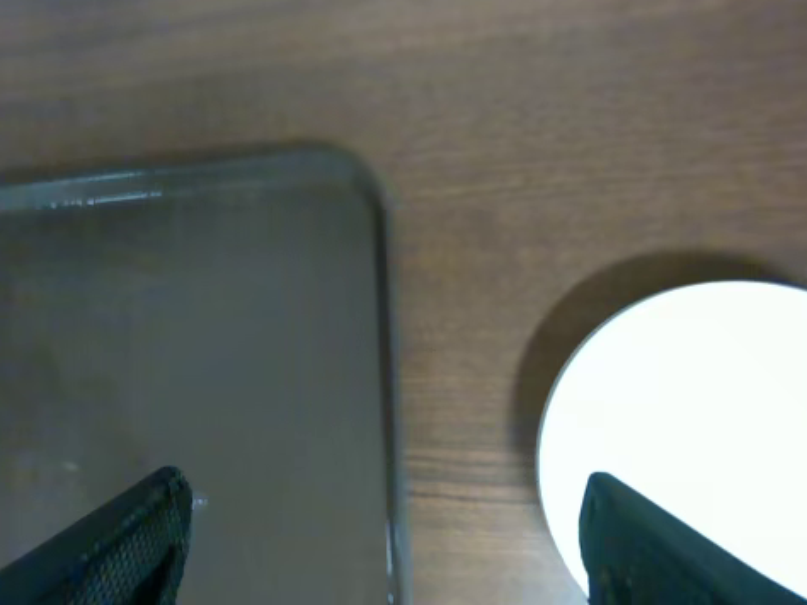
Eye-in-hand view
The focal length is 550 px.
Question: is the white plate at pixel <739, 397> more right than the gripper fingers
Answer: yes

Question: Would the gripper still be short of the white plate at pixel <739, 397> after advancing 30 cm in the direction it points?
Answer: no

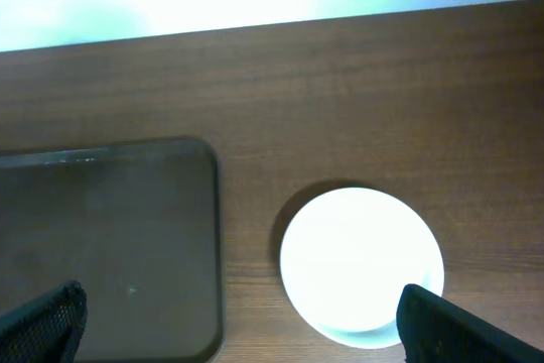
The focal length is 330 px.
Question: is the white plate at pixel <360, 250> more right than the gripper fingers
Answer: yes

Question: Would the gripper still be short of the white plate at pixel <360, 250> after advancing 20 cm in the direction it points?
Answer: yes

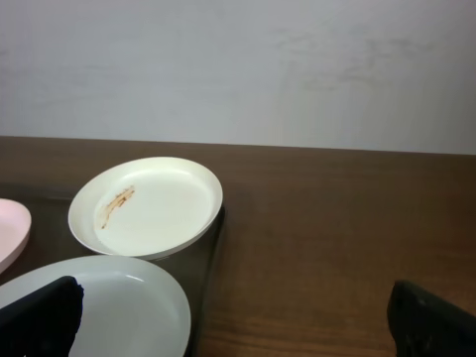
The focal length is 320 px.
Question: is the brown tray at pixel <52, 247> more right than the gripper fingers
Answer: no

Question: Would the gripper still be short of the white plate at pixel <144, 208> after advancing 70 cm in the direction it points?
Answer: no

